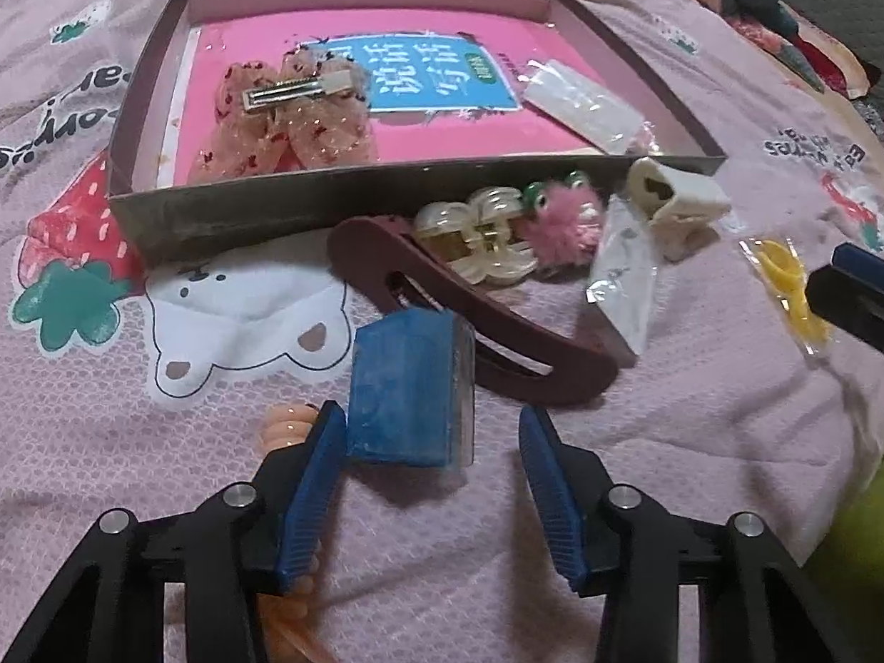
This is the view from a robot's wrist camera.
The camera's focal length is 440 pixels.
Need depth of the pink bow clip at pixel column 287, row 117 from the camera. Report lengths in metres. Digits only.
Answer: 0.164
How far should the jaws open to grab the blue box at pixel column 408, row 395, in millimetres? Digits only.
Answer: 33
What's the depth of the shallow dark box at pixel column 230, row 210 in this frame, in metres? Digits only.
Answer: 0.138
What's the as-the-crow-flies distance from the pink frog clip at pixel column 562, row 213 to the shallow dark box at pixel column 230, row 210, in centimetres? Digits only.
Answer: 12.2
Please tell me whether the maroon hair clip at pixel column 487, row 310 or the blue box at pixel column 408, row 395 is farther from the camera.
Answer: maroon hair clip
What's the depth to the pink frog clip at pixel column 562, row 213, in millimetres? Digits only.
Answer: 160
